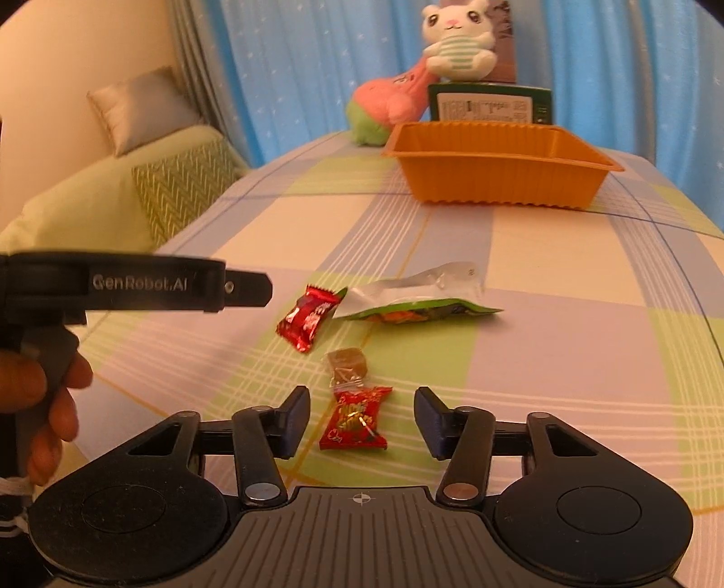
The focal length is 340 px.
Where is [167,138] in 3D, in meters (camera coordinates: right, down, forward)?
(-0.810, -0.728, 1.105)

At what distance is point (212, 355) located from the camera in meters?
0.242

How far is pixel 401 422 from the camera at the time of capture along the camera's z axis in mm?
180

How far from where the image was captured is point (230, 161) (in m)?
1.203

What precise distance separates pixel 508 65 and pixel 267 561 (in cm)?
73.1

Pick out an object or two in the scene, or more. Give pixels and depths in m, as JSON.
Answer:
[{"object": "dark red candy", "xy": [307, 320], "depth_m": 0.235}, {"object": "orange tray", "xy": [497, 180], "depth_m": 0.326}, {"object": "snack bag", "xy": [418, 296], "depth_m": 0.225}]

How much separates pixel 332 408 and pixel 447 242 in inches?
7.88

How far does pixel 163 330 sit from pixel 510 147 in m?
0.524

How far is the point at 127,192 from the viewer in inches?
39.56

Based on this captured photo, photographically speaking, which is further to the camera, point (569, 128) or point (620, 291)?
point (569, 128)

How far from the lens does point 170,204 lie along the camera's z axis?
41.16 inches

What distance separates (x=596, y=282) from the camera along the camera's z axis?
0.240 m

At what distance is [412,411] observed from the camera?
0.606 ft

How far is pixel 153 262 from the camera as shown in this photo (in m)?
0.102

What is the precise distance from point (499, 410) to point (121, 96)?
1.677 metres

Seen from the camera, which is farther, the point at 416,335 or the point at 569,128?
the point at 569,128

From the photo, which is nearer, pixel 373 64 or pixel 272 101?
pixel 373 64

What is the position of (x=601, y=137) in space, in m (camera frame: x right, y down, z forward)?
(0.611, -0.448, 0.613)
